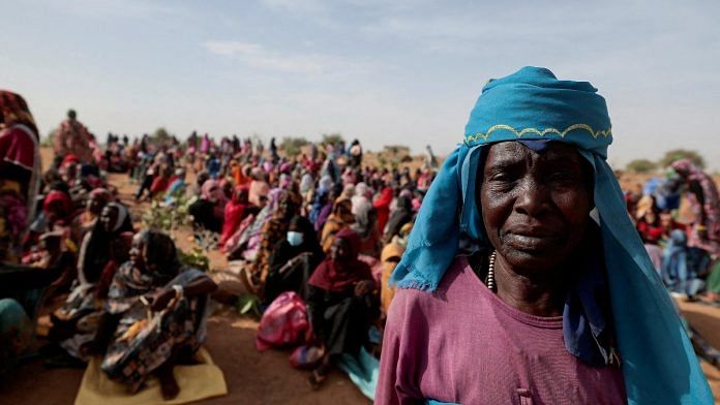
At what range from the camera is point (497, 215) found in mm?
1229

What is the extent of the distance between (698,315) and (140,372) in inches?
305

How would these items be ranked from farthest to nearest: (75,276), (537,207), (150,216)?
(150,216), (75,276), (537,207)

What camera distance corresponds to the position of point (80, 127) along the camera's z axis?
49.3 feet

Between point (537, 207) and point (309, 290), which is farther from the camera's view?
point (309, 290)

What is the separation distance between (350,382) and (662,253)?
247 inches

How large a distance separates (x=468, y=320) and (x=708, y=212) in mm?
8222

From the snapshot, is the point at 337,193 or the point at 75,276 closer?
the point at 75,276

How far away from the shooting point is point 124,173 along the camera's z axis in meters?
23.2

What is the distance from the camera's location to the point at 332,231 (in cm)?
677

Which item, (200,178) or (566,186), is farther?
(200,178)

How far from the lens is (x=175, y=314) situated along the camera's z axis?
14.0 ft

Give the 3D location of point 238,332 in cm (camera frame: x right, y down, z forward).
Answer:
(-153, 163, 574)

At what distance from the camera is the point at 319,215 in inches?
372

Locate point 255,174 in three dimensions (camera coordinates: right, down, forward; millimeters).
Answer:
(-3102, -841, 13477)

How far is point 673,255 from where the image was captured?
7758 mm

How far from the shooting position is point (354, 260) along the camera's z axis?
5.10 metres

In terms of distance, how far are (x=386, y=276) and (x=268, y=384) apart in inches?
66.0

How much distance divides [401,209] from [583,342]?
797cm

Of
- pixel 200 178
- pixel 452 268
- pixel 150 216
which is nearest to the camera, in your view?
pixel 452 268

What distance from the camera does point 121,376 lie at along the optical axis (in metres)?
4.18

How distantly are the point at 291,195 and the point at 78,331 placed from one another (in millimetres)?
3253

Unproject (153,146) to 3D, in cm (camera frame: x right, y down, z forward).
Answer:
(-1348, -368, 2980)
